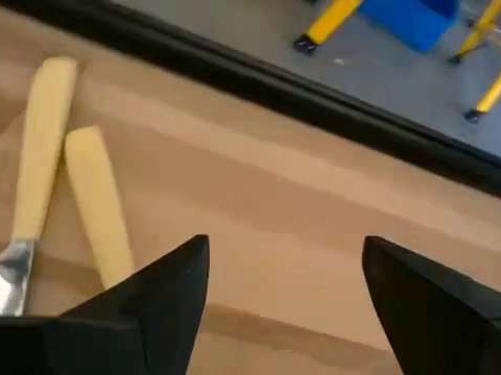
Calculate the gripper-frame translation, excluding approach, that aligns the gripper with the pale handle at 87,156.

left: 9.0 cm, up: 1.4 cm

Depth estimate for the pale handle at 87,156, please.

16.9 cm

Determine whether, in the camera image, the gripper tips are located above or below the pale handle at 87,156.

below

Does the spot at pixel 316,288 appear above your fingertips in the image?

no

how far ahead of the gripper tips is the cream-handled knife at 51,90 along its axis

9.3 cm

